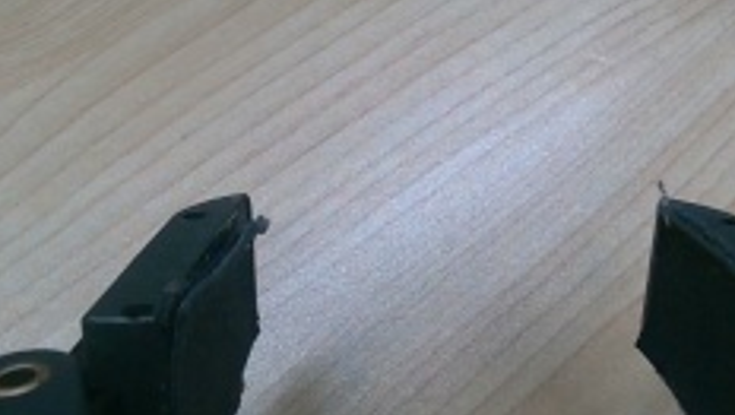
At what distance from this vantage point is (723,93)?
0.148 metres

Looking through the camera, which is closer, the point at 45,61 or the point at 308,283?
the point at 308,283

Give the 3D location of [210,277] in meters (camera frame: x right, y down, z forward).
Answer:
(-0.017, 0.008, 0.078)

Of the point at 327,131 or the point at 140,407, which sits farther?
the point at 327,131

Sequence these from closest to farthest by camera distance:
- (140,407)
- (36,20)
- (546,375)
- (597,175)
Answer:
(140,407)
(546,375)
(597,175)
(36,20)

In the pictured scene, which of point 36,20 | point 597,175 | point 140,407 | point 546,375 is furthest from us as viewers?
point 36,20

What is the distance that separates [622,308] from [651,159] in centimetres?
3.5

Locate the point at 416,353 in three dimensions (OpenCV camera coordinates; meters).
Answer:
(0.009, 0.025, 0.120)

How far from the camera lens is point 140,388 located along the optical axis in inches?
2.69

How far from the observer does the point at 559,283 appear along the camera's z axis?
0.126 m

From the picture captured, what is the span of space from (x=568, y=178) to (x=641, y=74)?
0.034 meters

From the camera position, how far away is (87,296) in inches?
4.98

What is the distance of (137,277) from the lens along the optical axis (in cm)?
7.5

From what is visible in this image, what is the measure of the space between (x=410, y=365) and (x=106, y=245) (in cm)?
6.2

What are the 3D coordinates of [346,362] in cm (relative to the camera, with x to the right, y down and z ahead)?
(-0.3, 2.7, 11.9)

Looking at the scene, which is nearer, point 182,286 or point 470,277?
point 182,286

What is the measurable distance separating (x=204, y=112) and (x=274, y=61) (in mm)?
20

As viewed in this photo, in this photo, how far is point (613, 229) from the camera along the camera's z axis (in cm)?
13.1

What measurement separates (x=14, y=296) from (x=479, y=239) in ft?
0.284

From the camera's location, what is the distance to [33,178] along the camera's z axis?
0.140 meters

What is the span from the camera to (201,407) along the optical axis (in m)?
0.076

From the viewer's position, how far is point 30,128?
147 millimetres
